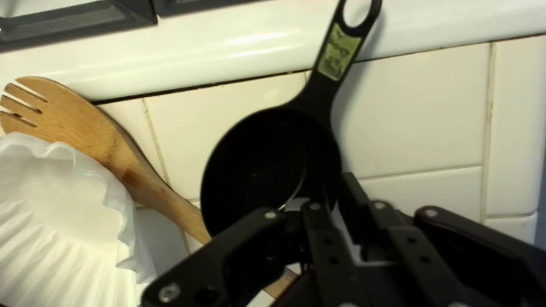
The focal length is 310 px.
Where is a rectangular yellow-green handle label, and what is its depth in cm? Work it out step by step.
Pixel: (342, 46)
Edges: (326, 47), (350, 59)
Apparent size = √((350 − 326)² + (59 − 47)²) = 27 px
True size ≈ 1.6 cm
Depth = focal length × true size ÷ apparent size = 310 × 1.6 ÷ 27 = 18.4 cm
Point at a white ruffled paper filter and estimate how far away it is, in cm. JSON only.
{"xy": [76, 260], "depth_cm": 24.3}
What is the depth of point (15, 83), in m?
0.206
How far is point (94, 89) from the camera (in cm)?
21.9
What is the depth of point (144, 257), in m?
0.190
